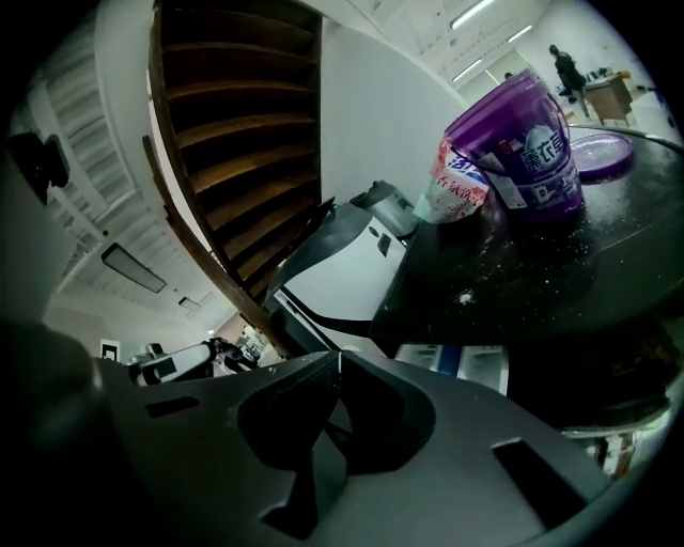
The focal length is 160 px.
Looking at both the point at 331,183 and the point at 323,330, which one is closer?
the point at 323,330

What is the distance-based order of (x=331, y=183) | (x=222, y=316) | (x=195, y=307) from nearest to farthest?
1. (x=331, y=183)
2. (x=195, y=307)
3. (x=222, y=316)

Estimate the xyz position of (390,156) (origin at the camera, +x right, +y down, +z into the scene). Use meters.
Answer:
(0.430, -0.999, 1.175)

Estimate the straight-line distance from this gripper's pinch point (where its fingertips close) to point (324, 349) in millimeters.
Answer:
678

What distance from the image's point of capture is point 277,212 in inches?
57.87

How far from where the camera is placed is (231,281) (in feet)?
4.276

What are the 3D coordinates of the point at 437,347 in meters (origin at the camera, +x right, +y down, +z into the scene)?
(0.143, 0.111, 0.205)

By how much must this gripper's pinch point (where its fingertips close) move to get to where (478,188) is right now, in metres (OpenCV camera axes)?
(0.303, -0.235, 0.154)

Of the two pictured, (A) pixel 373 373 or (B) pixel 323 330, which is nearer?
(A) pixel 373 373

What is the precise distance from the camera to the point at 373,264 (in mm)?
521

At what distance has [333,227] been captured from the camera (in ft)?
1.698

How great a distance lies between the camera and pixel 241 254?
123.1cm

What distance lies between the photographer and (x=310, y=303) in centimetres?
57.1

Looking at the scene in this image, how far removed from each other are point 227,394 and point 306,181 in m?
1.765

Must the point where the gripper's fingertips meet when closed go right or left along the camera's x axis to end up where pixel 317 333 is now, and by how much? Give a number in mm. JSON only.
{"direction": "left", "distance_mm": 87}

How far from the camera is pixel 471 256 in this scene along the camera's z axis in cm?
20.5

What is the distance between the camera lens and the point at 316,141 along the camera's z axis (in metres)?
1.316

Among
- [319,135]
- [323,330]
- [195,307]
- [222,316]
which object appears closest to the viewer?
[323,330]

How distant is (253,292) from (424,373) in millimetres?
1751

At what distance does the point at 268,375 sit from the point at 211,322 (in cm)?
492.7

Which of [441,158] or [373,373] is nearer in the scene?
[373,373]

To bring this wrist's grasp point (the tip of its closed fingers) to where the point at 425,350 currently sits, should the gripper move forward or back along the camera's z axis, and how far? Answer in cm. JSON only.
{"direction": "forward", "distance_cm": 12.4}

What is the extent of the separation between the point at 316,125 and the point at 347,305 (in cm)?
165.3

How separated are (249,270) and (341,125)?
61.98 inches

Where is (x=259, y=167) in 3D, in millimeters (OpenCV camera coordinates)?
(-591, -772, 981)

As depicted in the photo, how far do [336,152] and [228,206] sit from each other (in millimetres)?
1094

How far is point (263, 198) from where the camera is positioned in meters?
1.177
